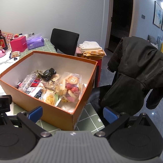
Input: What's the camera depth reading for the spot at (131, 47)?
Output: 19.6 inches
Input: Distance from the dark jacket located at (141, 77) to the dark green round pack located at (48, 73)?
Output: 19.0 inches
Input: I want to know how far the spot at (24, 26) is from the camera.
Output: 28.8 inches
